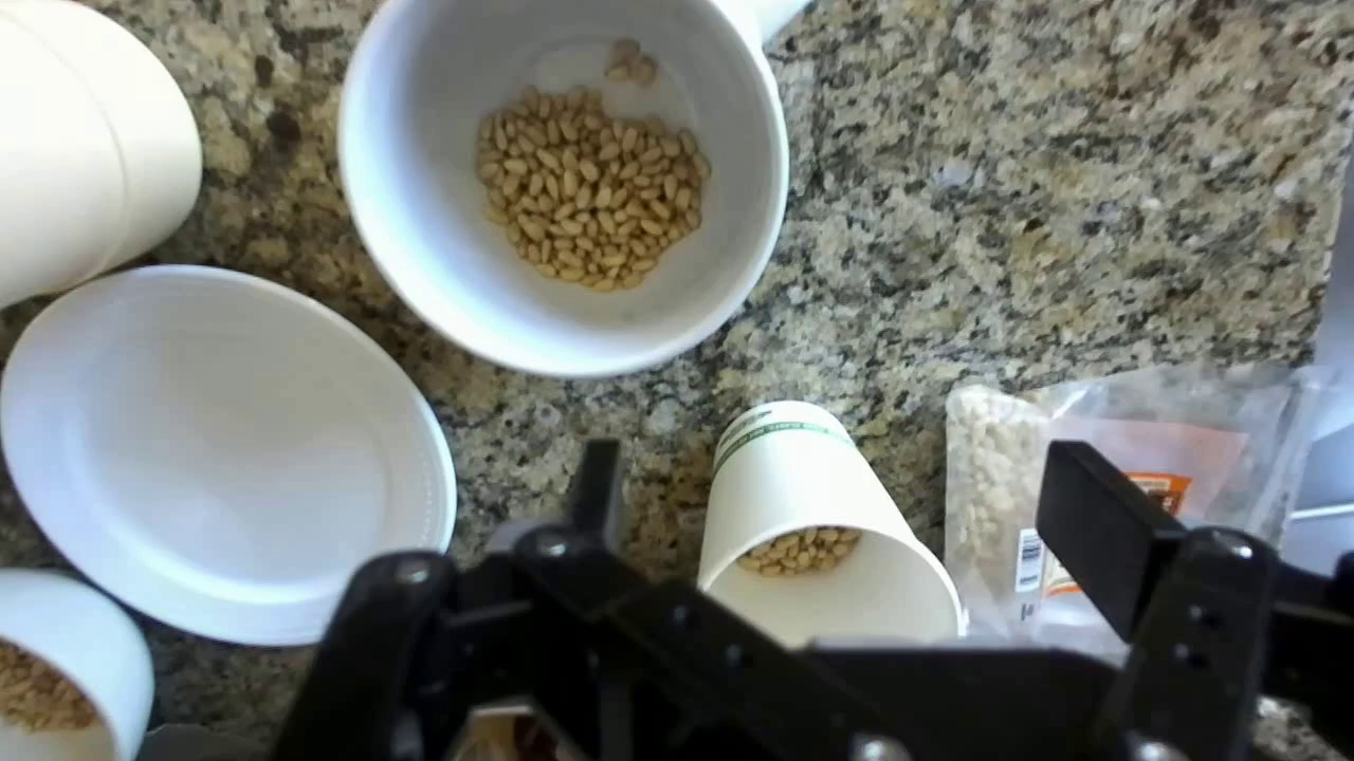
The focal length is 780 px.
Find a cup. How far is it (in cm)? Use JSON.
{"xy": [449, 56], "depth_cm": 23.6}
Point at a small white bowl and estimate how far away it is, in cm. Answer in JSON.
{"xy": [63, 622], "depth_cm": 32.9}
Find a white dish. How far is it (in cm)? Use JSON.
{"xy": [227, 456], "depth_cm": 34.1}
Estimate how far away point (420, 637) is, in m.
0.094
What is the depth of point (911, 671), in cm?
9.2
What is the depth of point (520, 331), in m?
0.243
